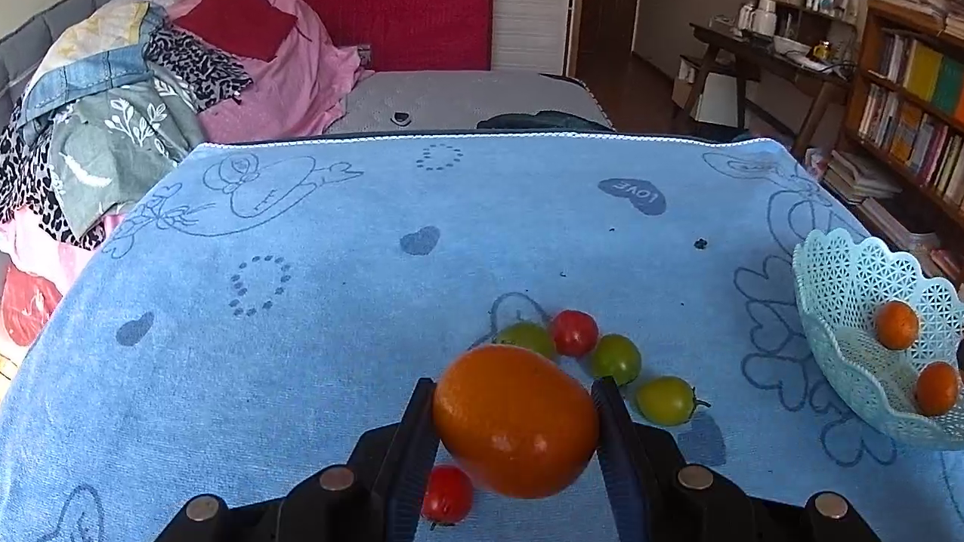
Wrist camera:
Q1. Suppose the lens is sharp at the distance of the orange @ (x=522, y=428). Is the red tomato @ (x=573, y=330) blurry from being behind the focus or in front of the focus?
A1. Behind the focus.

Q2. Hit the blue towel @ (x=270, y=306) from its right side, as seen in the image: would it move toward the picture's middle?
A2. No.

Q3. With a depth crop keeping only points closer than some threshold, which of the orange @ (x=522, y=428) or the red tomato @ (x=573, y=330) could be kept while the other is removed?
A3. The orange.

